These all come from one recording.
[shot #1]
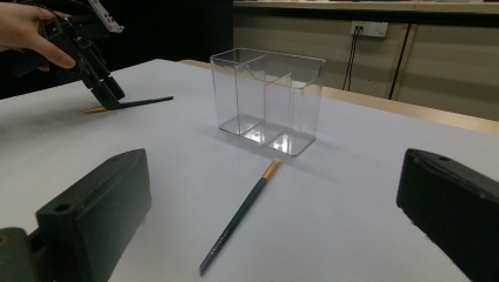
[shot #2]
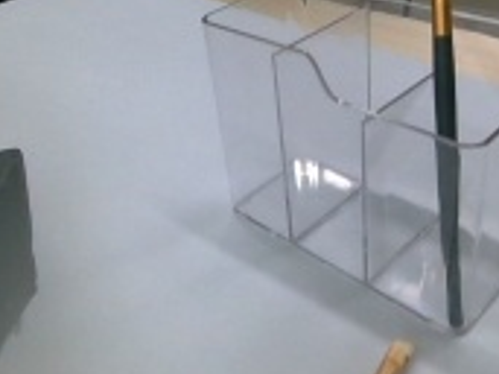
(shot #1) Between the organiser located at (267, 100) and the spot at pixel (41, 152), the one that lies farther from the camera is the spot at pixel (41, 152).
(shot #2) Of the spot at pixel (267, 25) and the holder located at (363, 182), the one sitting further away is the spot at pixel (267, 25).
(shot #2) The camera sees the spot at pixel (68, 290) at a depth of 11 inches.
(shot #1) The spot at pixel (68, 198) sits 2 inches from the camera.
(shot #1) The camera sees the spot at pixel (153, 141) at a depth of 13 inches.
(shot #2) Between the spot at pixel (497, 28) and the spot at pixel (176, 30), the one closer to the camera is the spot at pixel (497, 28).
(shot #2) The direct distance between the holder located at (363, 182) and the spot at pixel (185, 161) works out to 6 inches.
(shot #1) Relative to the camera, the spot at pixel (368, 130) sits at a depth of 14 inches.
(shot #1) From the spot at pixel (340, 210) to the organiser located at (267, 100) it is 5 inches.
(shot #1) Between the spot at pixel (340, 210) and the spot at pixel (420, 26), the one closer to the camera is the spot at pixel (340, 210).
